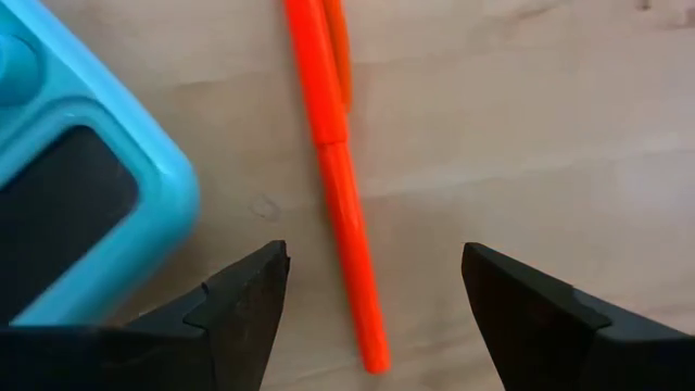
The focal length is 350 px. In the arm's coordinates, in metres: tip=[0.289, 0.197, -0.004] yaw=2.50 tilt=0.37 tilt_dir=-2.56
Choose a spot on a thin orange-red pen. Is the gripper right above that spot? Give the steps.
Thin orange-red pen: at (319, 38)
Spot straight below the gripper: (374, 253)
Gap right in the picture ≈ -0.019 m
Gap up in the picture ≈ 0.068 m
Picture right, in the arm's axes = (cos(yaw), sin(yaw)) = (cos(2.50), sin(2.50)) = (-0.801, 0.598)
Picture up, in the arm's axes = (-sin(yaw), cos(yaw)) = (-0.598, -0.801)
Move = gap right * picture right + gap up * picture up = -0.019 * (-0.801, 0.598) + 0.068 * (-0.598, -0.801) = (-0.025, -0.066) m
New position = tip + move = (0.289, 0.197) + (-0.025, -0.066) = (0.264, 0.131) m
Length of the move = sqrt((-0.025)^2 + (-0.066)^2) = 0.071 m
Lined up (within 0.02 m)? 0.071 >= 0.02, so no
